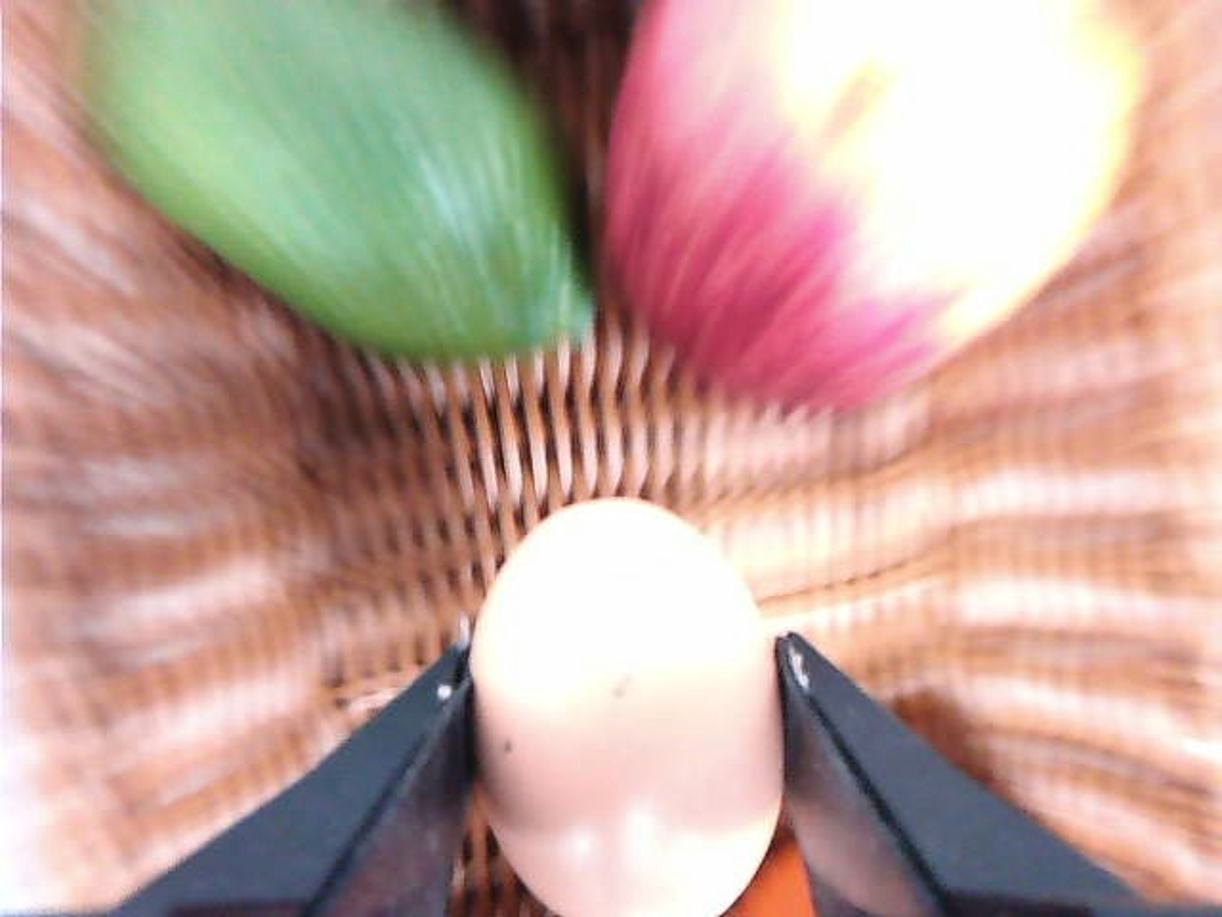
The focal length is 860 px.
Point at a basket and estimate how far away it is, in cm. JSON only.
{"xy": [260, 516], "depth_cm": 16.2}
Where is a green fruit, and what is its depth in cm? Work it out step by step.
Location: (340, 144)
Edge pixels: (128, 179), (562, 179)
Size in the image = 562 - 128 = 434 px
Real size ~ 6.4 cm
Depth = focal length * real size / size in the image = 860 * 6.4 / 434 = 12.7 cm
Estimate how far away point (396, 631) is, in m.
0.18
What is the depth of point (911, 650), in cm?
18.9
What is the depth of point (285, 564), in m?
0.17
